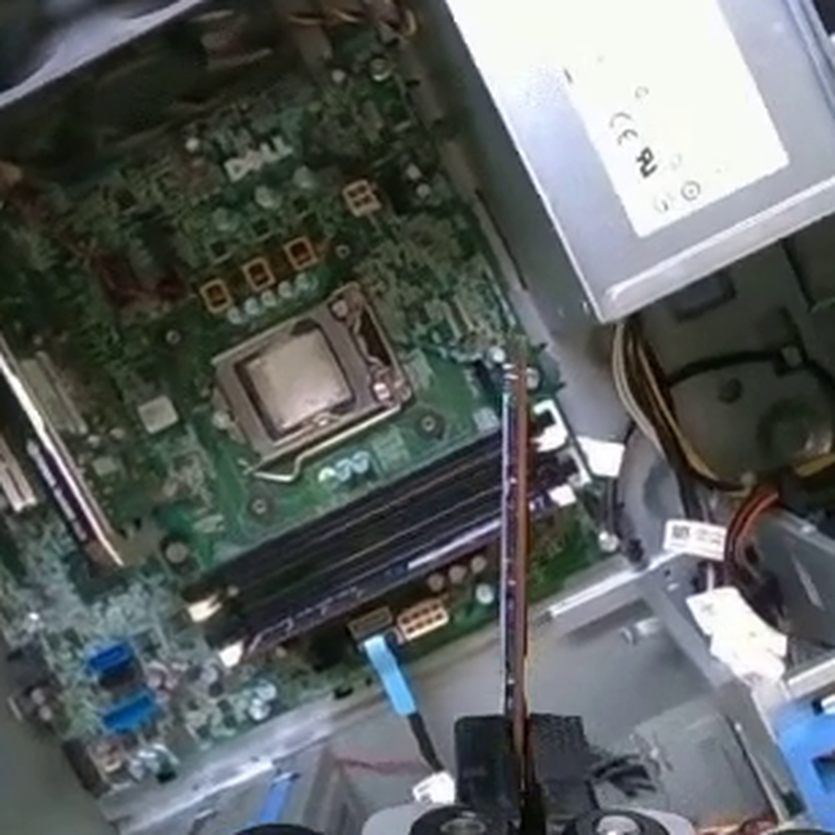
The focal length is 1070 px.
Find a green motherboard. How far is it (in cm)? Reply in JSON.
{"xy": [249, 320], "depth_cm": 41.8}
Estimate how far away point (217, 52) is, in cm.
31.9
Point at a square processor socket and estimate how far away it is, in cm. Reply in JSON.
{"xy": [314, 379], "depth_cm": 41.7}
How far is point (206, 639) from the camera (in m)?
0.416
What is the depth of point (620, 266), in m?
0.275
